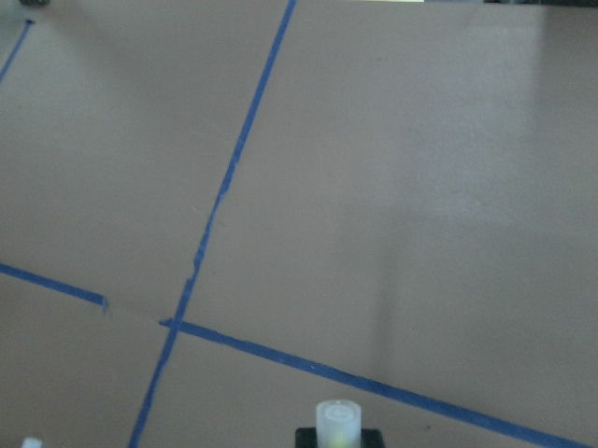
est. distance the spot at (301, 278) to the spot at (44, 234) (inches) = 12
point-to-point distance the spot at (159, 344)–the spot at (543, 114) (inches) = 17
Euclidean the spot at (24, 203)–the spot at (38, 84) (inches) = 7
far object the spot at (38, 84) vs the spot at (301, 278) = spot at (38, 84)
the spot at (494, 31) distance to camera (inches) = 17
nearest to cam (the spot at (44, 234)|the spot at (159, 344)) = spot at (159, 344)
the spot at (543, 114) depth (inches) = 16
